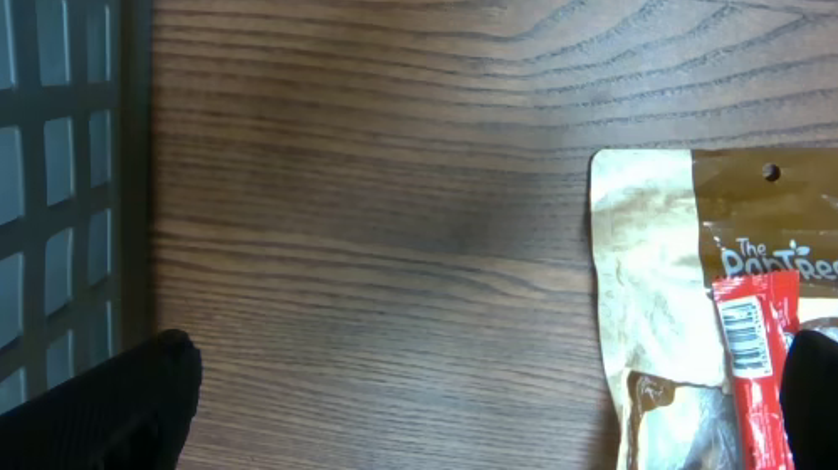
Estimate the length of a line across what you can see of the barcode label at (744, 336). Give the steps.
Physical size ≈ 3.4 cm
Edge pixels: (737, 299), (753, 377)
Size in the image = √((753 − 737)² + (377 − 299)²) = 80 px
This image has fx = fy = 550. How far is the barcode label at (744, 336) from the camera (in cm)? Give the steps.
Distance = focal length × physical size / size in the image = 550 × 3.4 / 80 = 23.4 cm
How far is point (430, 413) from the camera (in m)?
0.266
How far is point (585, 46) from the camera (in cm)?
23.3
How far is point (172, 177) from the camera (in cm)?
24.6
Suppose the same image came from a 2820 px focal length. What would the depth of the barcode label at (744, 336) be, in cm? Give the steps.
Distance = focal length × physical size / size in the image = 2820 × 3.4 / 80 = 119.8 cm
